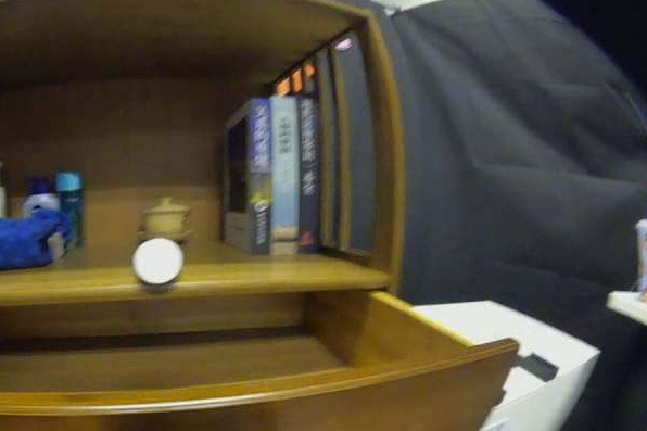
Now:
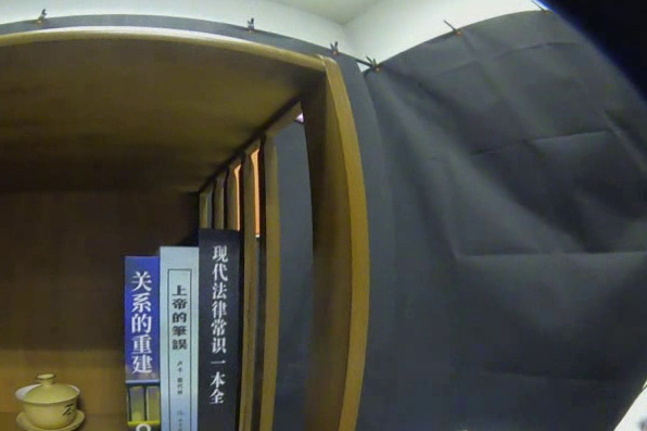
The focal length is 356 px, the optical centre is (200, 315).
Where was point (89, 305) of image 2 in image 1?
[192, 156]
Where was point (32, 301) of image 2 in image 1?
[145, 152]
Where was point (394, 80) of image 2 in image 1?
[418, 25]
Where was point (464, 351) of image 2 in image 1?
[484, 246]
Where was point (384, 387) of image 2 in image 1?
[416, 272]
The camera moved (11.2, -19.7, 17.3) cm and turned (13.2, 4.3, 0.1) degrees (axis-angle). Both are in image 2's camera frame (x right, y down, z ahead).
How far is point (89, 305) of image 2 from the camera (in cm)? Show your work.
In image 1: (192, 156)
Lens distortion: too large to triangulate
Estimated depth ≈ 56.2 cm
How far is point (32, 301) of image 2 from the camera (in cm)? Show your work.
In image 1: (145, 152)
Lens distortion: too large to triangulate
Estimated depth ≈ 53.7 cm
